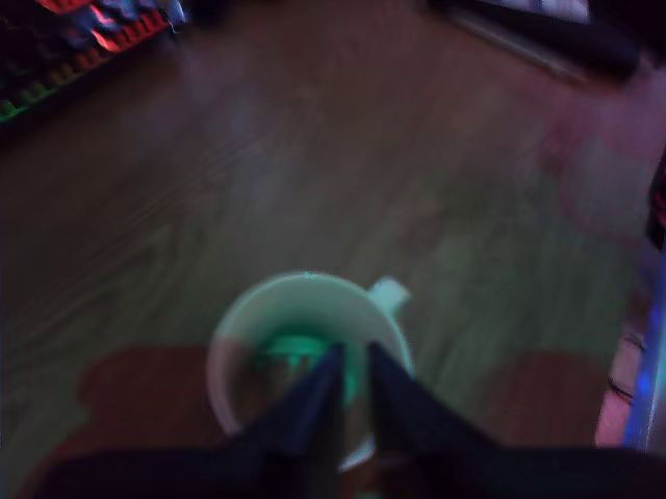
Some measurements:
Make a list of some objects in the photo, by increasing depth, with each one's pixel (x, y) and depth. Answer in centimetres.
white mug: [358, 317], 22.0 cm
black backlit keyboard: [47, 46], 32.6 cm

